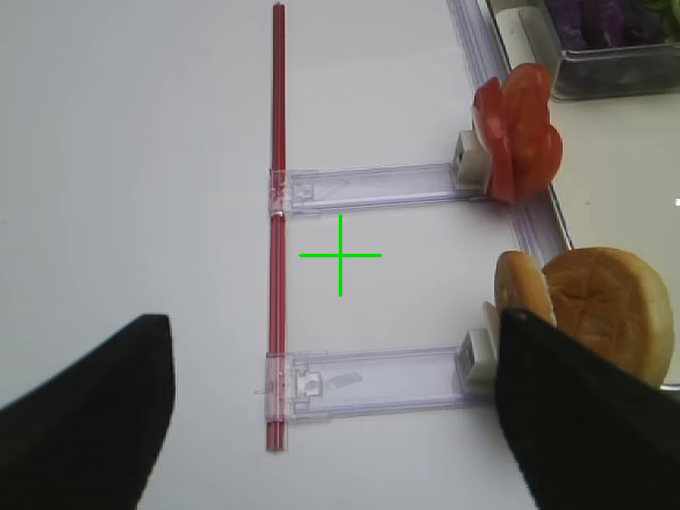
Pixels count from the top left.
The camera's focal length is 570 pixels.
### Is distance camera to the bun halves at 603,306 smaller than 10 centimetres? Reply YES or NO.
NO

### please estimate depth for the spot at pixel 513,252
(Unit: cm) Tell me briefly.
Roughly 28.6 centimetres from the viewpoint.

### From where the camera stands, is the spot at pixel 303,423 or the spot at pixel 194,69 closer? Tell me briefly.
Looks like the spot at pixel 303,423.

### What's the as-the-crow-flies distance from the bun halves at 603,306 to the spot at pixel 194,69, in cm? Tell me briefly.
Just about 37.5 centimetres.

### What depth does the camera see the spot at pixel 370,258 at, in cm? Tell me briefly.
Maybe 38.5 centimetres.

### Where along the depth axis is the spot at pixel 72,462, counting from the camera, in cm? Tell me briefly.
Around 7.9 centimetres.

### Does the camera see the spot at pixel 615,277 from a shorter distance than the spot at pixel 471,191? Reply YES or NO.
YES

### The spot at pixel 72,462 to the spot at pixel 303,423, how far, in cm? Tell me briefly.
Roughly 26.3 centimetres in a straight line.

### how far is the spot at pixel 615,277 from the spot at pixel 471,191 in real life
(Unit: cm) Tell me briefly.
That's roughly 13.7 centimetres.

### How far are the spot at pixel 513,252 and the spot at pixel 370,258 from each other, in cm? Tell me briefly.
I'd say 11.9 centimetres.

